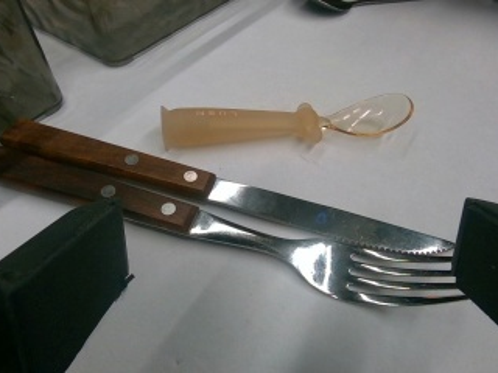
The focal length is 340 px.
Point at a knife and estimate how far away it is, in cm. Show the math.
Pixel: (55, 143)
Edge pixels: (7, 130), (435, 252)
Size in the image = sqrt((435 - 7)^2 + (252 - 130)^2) = 445 px
Actual size ≈ 19.3 cm
Distance from the camera = focal length * actual size / size in the image = 340 * 19.3 / 445 = 14.7 cm
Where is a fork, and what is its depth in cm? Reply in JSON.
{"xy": [361, 275], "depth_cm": 13.1}
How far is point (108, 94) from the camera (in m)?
0.188
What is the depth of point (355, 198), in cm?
15.6
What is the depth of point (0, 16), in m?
0.135
